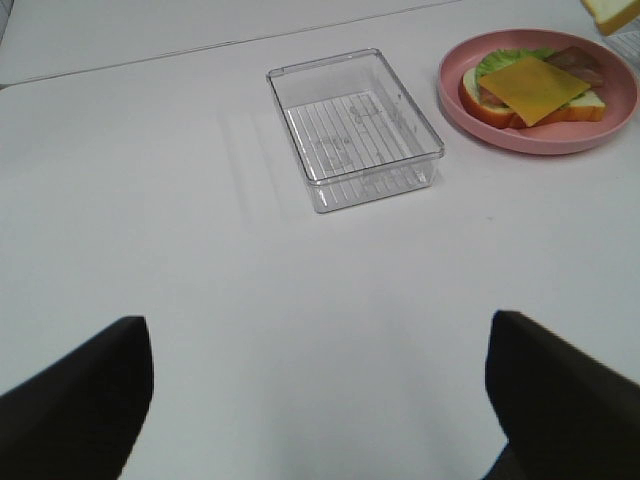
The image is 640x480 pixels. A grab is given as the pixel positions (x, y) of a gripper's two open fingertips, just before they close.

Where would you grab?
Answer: [[379, 121], [426, 112]]

